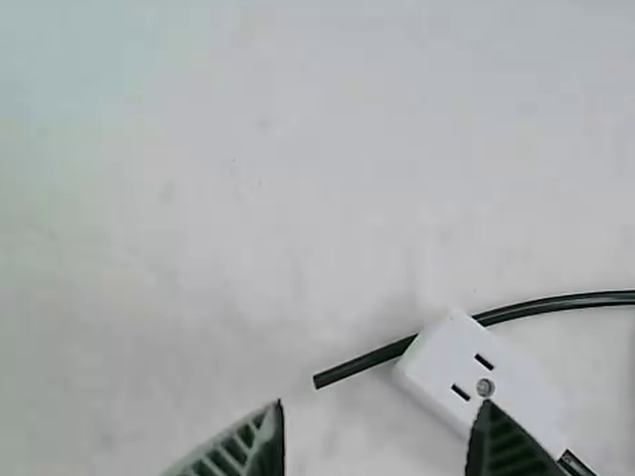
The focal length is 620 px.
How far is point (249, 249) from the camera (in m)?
0.198
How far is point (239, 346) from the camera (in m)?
0.191
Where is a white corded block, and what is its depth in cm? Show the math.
Position in the image: (457, 366)
Edges: (417, 338), (565, 449)
Span in the image = sqrt((565 - 417)^2 + (449 - 338)^2) = 185 px
Actual span: about 5.2 cm
Distance = focal length * actual span / span in the image = 620 * 5.2 / 185 = 17.4 cm
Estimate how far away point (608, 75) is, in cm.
20.9
